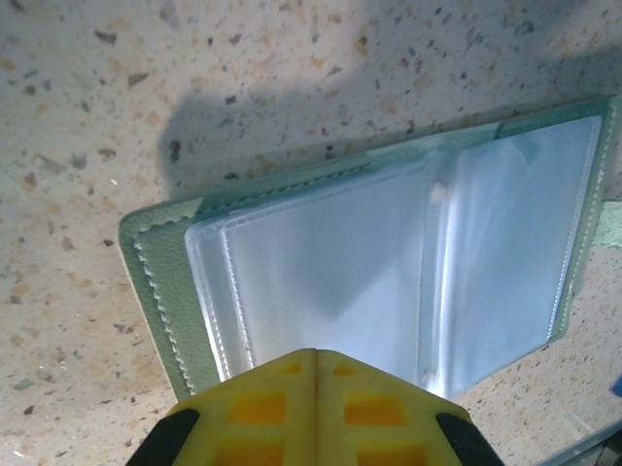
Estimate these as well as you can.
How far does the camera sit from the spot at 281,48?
77 mm

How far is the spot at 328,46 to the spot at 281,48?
11 mm

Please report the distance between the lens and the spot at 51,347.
79 mm

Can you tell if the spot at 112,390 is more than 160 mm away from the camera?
no

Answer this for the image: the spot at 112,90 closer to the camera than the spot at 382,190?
yes

